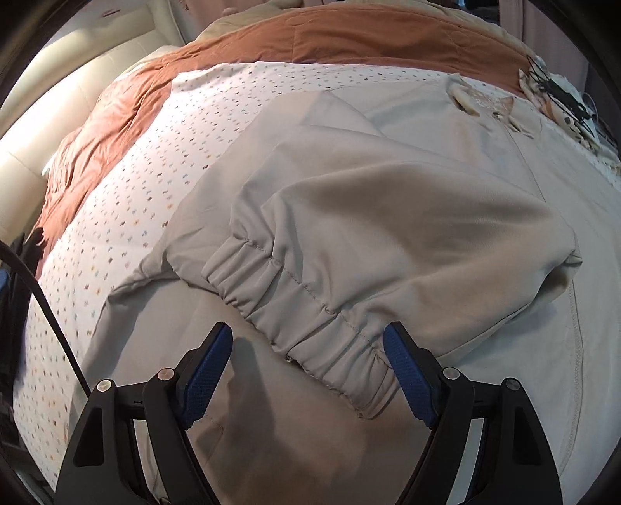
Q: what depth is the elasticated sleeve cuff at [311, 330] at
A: approximately 112 millimeters
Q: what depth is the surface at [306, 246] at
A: approximately 128 millimeters
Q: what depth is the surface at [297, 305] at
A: approximately 118 millimeters
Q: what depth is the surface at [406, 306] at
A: approximately 111 millimeters
